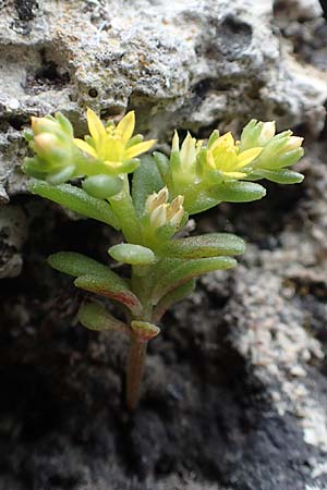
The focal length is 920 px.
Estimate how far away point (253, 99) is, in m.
0.12
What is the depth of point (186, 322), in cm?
12.7
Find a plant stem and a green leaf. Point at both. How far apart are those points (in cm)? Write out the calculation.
Plant stem: at (135, 370), depth ≈ 11.5 cm
Green leaf: at (95, 278), depth ≈ 10.4 cm
Offset in the image plane ≈ 1.3 cm
Depth offset = 11.5 − 10.4 = 1.1 cm
Straight-line distance = √(offset in the image plane² + depth offset²) = √(1.3² + 1.1²) = 1.7 cm
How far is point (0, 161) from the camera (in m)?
0.10
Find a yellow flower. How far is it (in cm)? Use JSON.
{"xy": [112, 142], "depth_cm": 9.6}
